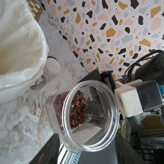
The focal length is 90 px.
(1) Distance of the cream ribbed bin at 0,49 from the lens?
Solution: 21.4 centimetres
(2) Hey, which is nearer the camera, the spot at pixel 132,52 or the spot at pixel 22,101?
Solution: the spot at pixel 22,101
(3) Is the spot at pixel 2,63 further away from the camera than the spot at pixel 27,52? Yes or no?
Solution: yes
(4) What depth would a depth sensor at the camera report for the spot at pixel 121,28?
Solution: 59.6 centimetres
